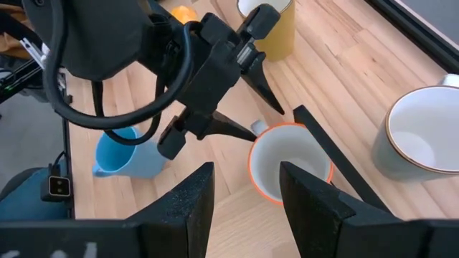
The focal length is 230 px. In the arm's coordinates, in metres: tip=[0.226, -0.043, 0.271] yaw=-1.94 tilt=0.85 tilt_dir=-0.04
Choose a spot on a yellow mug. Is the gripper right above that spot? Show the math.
Yellow mug: at (276, 45)
Going straight down, the gripper lands at: (298, 217)
Error right in the image ≈ 0.001 m
Error up in the image ≈ 0.287 m
Image right, in the arm's axes = (cos(yaw), sin(yaw)) = (cos(-1.94), sin(-1.94)) = (-0.361, -0.933)
Image up, in the arm's axes = (-sin(yaw), cos(yaw)) = (0.933, -0.361)
Move = error right × image right + error up × image up = 0.001 × (-0.361, -0.933) + 0.287 × (0.933, -0.361) = (0.267, -0.105) m
New position = tip + move = (0.226, -0.043) + (0.267, -0.105) = (0.493, -0.148) m
Distance to move = √(0.267² + (-0.105)²) = 0.287 m
Lined up (within 0.02 m)? 0.287 ≥ 0.02, so no
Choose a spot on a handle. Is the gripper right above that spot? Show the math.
Handle: at (259, 125)
Going straight down, the gripper lands at: (298, 217)
Error right in the image ≈ -0.027 m
Error up in the image ≈ 0.103 m
Image right, in the arm's axes = (cos(yaw), sin(yaw)) = (cos(-1.94), sin(-1.94)) = (-0.361, -0.933)
Image up, in the arm's axes = (-sin(yaw), cos(yaw)) = (0.933, -0.361)
Move = error right × image right + error up × image up = -0.027 × (-0.361, -0.933) + 0.103 × (0.933, -0.361) = (0.106, -0.012) m
New position = tip + move = (0.226, -0.043) + (0.106, -0.012) = (0.332, -0.055) m
Distance to move = √(0.106² + (-0.012)²) = 0.107 m
Lined up (within 0.02 m)? 0.107 ≥ 0.02, so no
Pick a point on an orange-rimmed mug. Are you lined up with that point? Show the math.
Orange-rimmed mug: at (285, 142)
Going straight down, the gripper lands at: (298, 217)
Error right in the image ≈ 0.006 m (measured parallel to the ground, though from here the point appears left of the landing spot)
Error up in the image ≈ 0.061 m
Image right, in the arm's axes = (cos(yaw), sin(yaw)) = (cos(-1.94), sin(-1.94)) = (-0.361, -0.933)
Image up, in the arm's axes = (-sin(yaw), cos(yaw)) = (0.933, -0.361)
Move = error right × image right + error up × image up = 0.006 × (-0.361, -0.933) + 0.061 × (0.933, -0.361) = (0.055, -0.028) m
New position = tip + move = (0.226, -0.043) + (0.055, -0.028) = (0.281, -0.071) m
Distance to move = √(0.055² + (-0.028)²) = 0.062 m
Lined up (within 0.02 m)? 0.062 ≥ 0.02, so no
